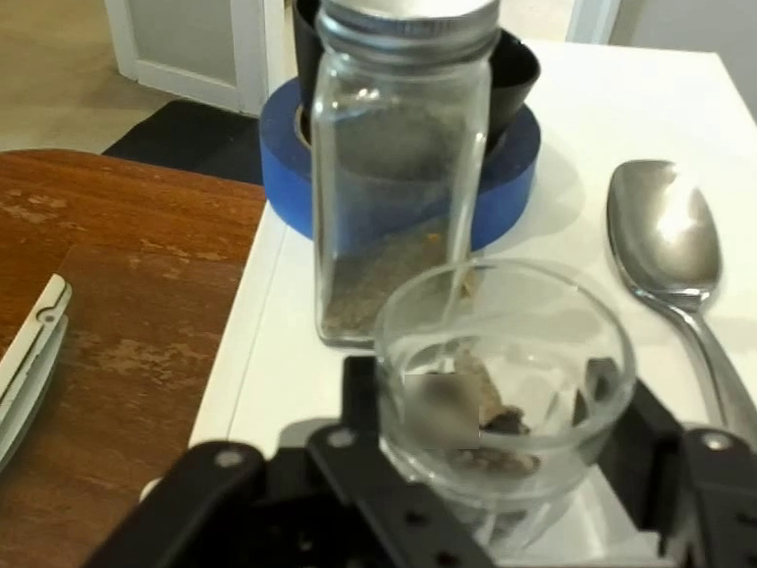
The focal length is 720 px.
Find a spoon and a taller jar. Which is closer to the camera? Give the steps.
Spoon: pixel (660, 223), depth ≈ 24.7 cm
Taller jar: pixel (406, 17), depth ≈ 15.4 cm
Compare the depths: 15.4 < 24.7
Closer to the camera: taller jar
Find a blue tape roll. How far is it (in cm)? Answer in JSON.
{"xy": [507, 174], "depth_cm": 25.2}
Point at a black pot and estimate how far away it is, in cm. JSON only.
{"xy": [515, 66], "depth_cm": 24.9}
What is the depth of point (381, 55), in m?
0.161
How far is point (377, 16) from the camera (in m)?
0.155
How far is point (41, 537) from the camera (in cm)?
39.5
